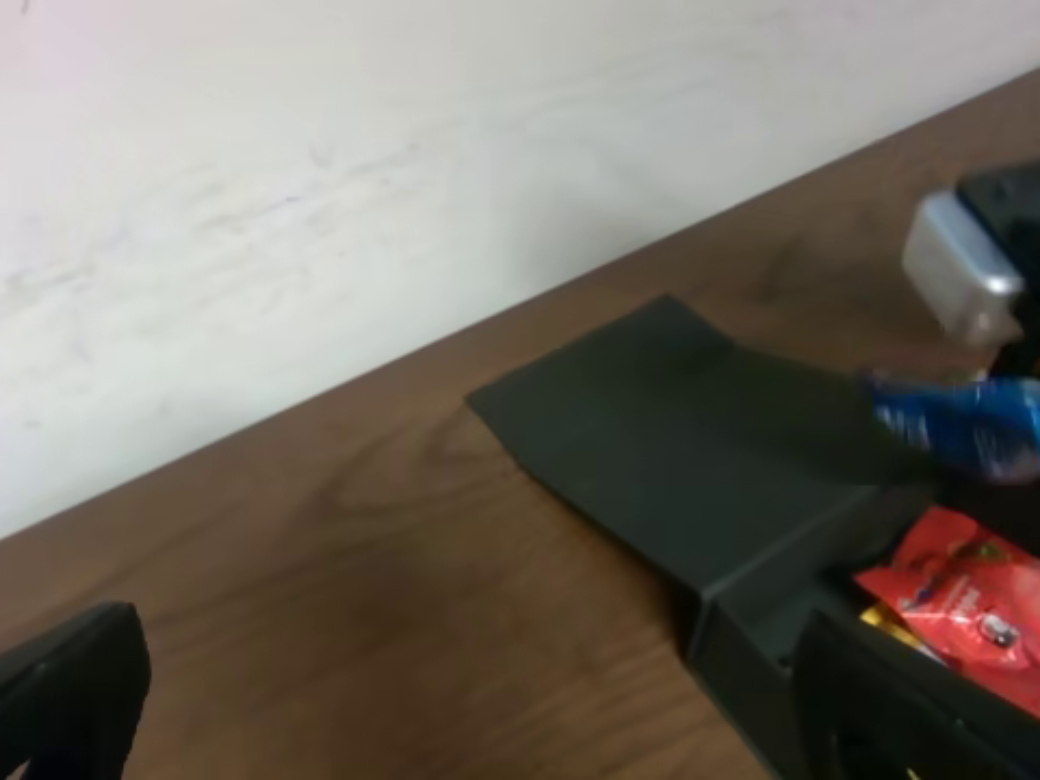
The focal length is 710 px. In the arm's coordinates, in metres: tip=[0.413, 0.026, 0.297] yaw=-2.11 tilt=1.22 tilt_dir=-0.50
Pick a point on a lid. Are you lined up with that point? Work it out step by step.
Lid: at (696, 436)
Going straight down, the gripper lands: below the image
Error right in the image ~ 0.118 m
Error up in the image ~ 0.241 m
Image right, in the arm's axes = (cos(yaw), sin(yaw)) = (cos(-2.11), sin(-2.11)) = (-0.513, -0.858)
Image up, in the arm's axes = (-sin(yaw), cos(yaw)) = (0.858, -0.513)
Move = error right * image right + error up * image up = 0.118 * (-0.513, -0.858) + 0.241 * (0.858, -0.513) = (0.146, -0.225) m
Target = tip + move = (0.413, 0.026) + (0.146, -0.225) = (0.559, -0.199) m
Distance to move = sqrt(0.146**2 + (-0.225)**2) = 0.268 m
Lined up (within 0.02 m)? 0.268 >= 0.02, so no
